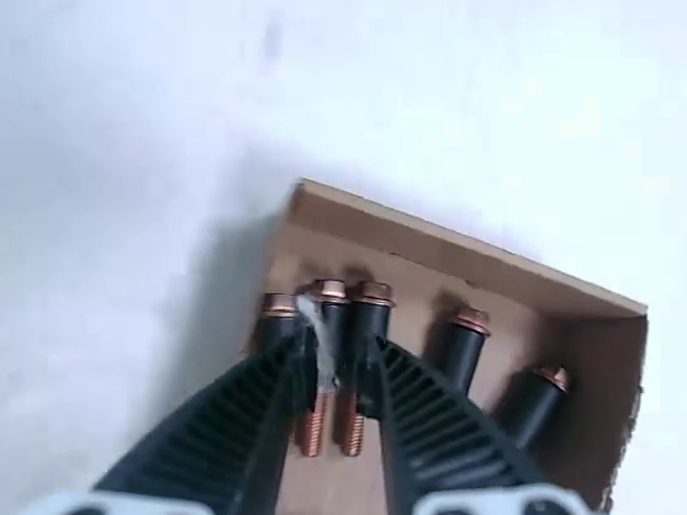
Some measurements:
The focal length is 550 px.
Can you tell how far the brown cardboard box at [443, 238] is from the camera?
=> That's 19.4 cm.
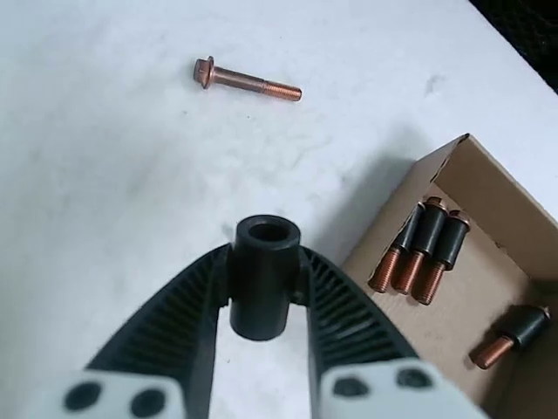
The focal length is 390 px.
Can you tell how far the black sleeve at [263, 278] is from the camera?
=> That's 12.0 cm.
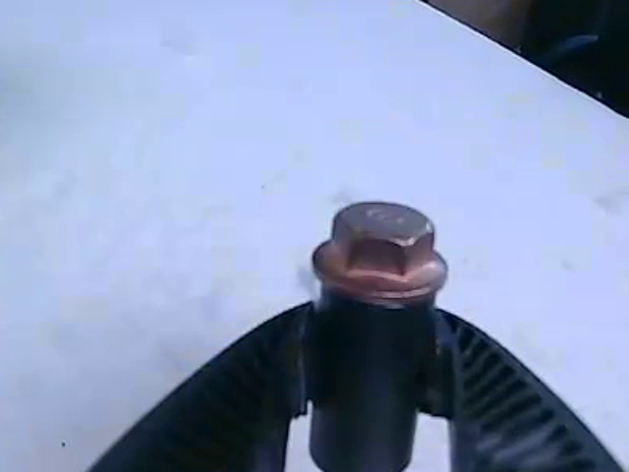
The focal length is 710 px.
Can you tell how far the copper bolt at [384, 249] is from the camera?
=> That's 11.3 cm.
